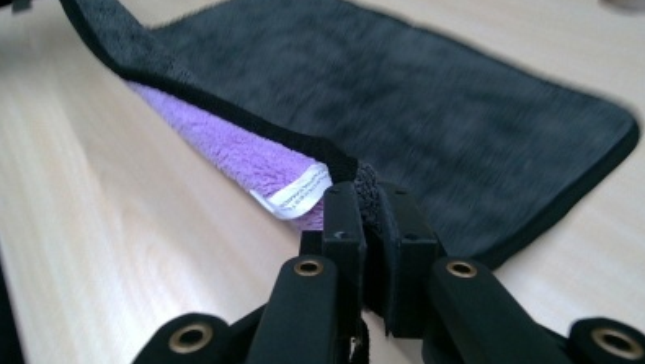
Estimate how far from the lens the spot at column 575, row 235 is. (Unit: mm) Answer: The camera is 183 mm from the spot at column 575, row 235.
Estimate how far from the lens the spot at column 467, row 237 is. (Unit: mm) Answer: The camera is 188 mm from the spot at column 467, row 237.
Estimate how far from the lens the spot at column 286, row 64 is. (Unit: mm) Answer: The camera is 312 mm from the spot at column 286, row 64.
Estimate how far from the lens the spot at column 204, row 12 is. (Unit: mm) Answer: The camera is 400 mm from the spot at column 204, row 12.
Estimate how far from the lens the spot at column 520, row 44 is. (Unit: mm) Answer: The camera is 298 mm from the spot at column 520, row 44.
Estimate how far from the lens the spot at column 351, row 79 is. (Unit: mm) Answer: The camera is 287 mm from the spot at column 351, row 79.
